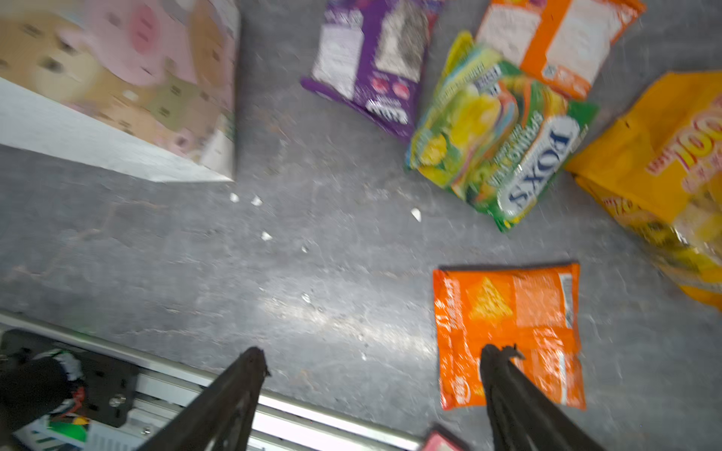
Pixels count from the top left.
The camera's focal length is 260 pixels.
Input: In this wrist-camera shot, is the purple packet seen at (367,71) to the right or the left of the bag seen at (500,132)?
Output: Left.
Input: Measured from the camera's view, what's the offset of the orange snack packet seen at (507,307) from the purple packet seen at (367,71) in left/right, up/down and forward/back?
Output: Right 5.5 inches, then down 8.8 inches, then back 0.2 inches.
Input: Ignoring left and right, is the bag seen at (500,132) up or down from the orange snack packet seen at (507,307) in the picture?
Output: Up.
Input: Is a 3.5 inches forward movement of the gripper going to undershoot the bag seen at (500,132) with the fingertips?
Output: Yes.
